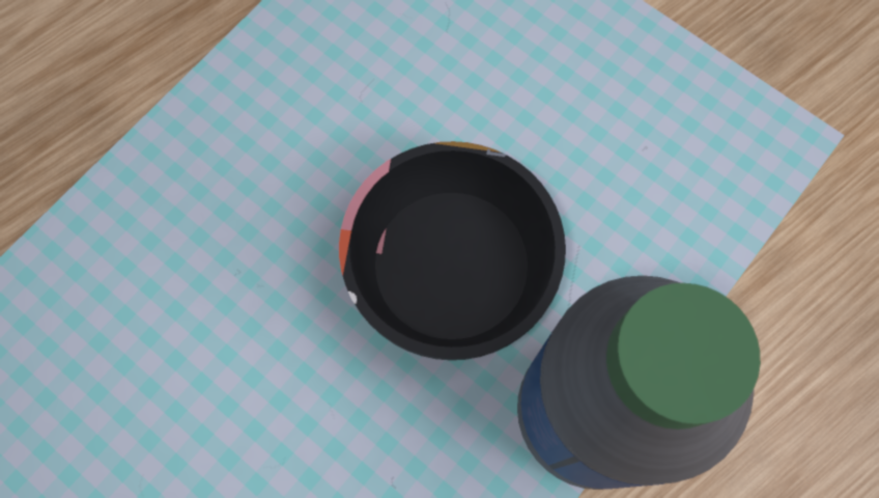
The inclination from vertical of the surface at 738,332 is 90°.
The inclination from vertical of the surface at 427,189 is 32°.
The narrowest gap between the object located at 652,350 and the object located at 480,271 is 0.7 cm.
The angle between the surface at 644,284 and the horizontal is 59°.
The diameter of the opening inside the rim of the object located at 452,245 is 6.8 cm.
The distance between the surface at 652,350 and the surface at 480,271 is 12.4 cm.
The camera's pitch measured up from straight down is 17°.
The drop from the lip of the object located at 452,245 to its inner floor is 2.2 cm.
